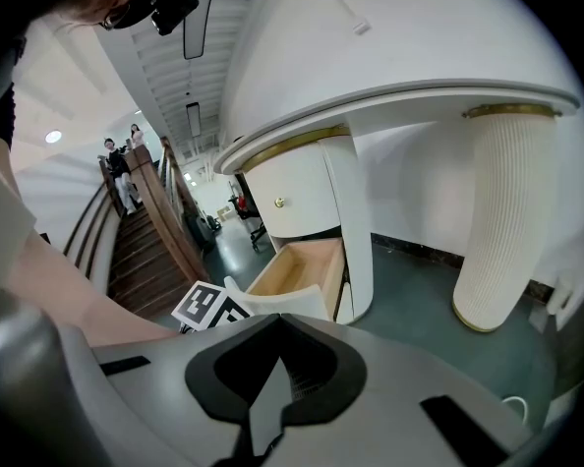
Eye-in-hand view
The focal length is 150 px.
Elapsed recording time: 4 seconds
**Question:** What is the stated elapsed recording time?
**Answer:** 4 seconds

**Question:** For this image, is the drawer @ x=301, y=266 less than 100cm away from the camera? Reply YES or NO.
**Answer:** YES

**Question:** So how far away from us is the surface at x=361, y=138 in this picture? Use a full sentence.
**Answer:** From the lens, the surface at x=361, y=138 is about 73.9cm away.

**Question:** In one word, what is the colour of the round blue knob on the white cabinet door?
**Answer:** Gold

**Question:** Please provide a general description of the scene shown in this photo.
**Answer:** The photo shows an indoor space with a white piece of furniture that has a curved top, a fluted leg and an open drawer. On the left, a wooden staircase rises with people near its upper part, and a corridor extends into the background. A dark gripper is visible at the bottom of the view.

**Question:** If I'm looking through this camera, how far away is the surface at x=159, y=283? Use a full sentence.
**Answer:** From the viewpoint of this photo, the surface at x=159, y=283 is 117.4cm away.

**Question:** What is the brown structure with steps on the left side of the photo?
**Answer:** A wooden staircase

**Question:** How far back from the lens is the surface at x=157, y=306? Use a full sentence.
**Answer:** Seen from the camera, the surface at x=157, y=306 lies at a depth of 107.1cm.

